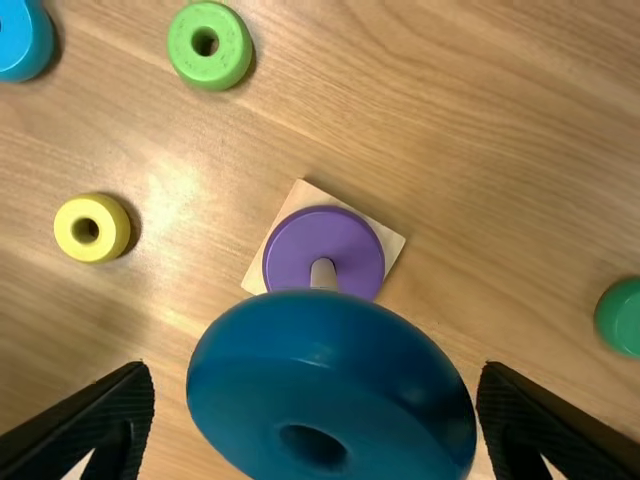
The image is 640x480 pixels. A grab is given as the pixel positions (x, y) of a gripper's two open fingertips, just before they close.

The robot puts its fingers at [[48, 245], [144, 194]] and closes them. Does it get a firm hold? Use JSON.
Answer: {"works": true}

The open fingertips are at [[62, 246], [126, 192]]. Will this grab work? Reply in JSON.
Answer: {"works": true}

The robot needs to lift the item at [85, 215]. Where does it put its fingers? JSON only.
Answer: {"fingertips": [[86, 178], [114, 275]]}

